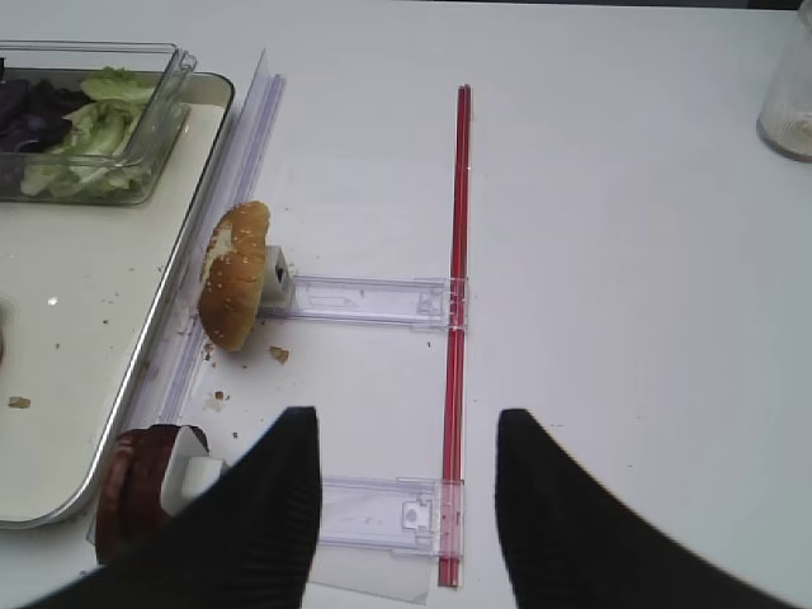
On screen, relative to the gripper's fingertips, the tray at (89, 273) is higher.
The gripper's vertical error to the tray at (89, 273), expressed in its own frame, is 7.3 cm down.
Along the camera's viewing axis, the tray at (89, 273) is 42.1 cm out.
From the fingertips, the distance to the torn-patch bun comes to 23.8 cm.
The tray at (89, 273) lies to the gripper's left.
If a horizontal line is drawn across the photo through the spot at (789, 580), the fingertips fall above it.
